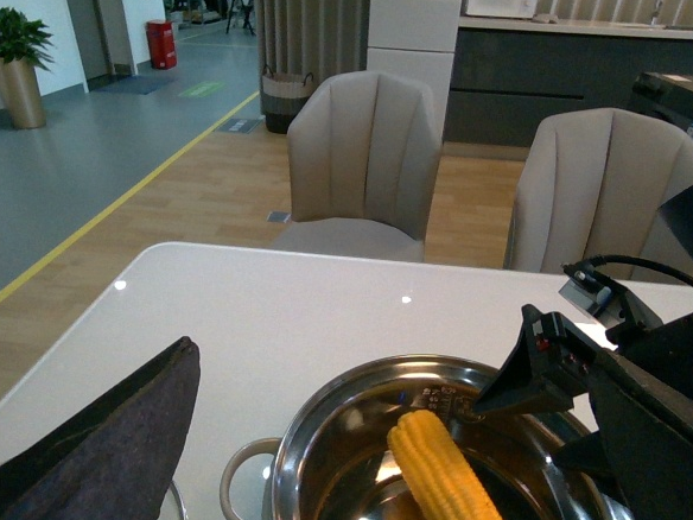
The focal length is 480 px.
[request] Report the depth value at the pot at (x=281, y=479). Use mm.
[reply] Approximately 324 mm
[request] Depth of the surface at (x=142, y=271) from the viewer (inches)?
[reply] Approximately 31 in
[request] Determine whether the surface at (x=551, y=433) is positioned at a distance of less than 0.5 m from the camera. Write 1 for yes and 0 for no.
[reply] 1
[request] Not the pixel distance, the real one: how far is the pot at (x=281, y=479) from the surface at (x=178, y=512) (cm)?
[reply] Approximately 17 cm
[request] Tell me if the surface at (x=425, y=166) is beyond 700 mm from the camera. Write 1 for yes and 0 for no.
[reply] 1
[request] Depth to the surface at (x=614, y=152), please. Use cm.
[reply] Approximately 114 cm
